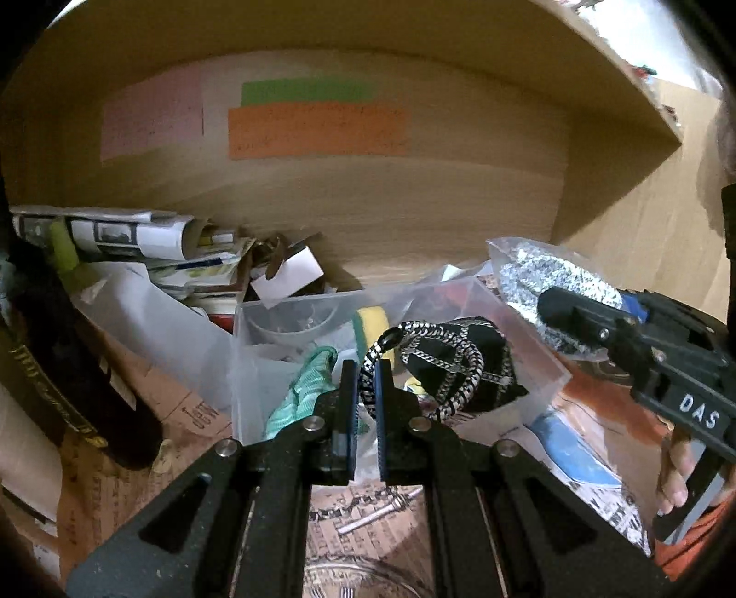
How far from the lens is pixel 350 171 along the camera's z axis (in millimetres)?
308

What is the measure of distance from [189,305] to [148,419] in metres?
0.116

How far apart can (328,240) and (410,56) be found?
0.256 meters

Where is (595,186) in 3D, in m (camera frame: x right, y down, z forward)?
(0.370, -0.179, 0.322)

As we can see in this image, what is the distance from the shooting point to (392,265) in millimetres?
395

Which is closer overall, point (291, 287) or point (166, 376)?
point (166, 376)

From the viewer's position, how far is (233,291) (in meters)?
0.234

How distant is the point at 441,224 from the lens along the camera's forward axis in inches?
14.92

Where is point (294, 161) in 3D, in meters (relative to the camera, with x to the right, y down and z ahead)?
(-0.082, -0.152, 0.283)

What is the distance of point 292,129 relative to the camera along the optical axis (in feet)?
0.857

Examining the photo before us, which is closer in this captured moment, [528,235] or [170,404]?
[170,404]

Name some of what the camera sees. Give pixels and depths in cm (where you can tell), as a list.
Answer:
- clear plastic bin (258,382)
- dark bottle (60,377)
- green knit cloth (304,391): 17.3 cm
- yellow sponge (373,322): 24.4 cm
- metal chain (464,387)

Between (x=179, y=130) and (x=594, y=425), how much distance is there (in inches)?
21.99

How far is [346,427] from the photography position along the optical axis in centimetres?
7.6

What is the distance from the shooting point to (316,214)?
0.326 metres

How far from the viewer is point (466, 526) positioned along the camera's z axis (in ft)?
0.132

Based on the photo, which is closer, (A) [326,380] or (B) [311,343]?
(A) [326,380]

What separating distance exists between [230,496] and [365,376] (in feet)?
0.260
